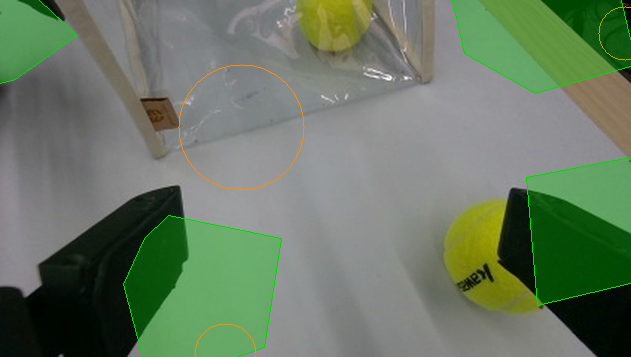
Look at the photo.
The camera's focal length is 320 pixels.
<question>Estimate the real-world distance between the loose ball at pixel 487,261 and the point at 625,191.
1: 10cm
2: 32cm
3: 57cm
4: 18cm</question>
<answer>4: 18cm</answer>
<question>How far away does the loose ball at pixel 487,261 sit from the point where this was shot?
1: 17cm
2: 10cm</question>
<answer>1: 17cm</answer>
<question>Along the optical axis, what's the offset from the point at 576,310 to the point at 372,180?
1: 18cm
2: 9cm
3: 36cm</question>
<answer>1: 18cm</answer>
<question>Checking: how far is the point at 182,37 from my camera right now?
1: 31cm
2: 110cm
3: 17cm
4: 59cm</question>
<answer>1: 31cm</answer>
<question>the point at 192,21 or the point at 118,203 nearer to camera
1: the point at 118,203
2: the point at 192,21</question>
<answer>1: the point at 118,203</answer>
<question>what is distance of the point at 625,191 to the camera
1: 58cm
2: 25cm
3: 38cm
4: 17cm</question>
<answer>2: 25cm</answer>
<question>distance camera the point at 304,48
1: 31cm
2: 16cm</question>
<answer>1: 31cm</answer>
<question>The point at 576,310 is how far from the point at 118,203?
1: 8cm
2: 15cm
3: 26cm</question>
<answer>3: 26cm</answer>
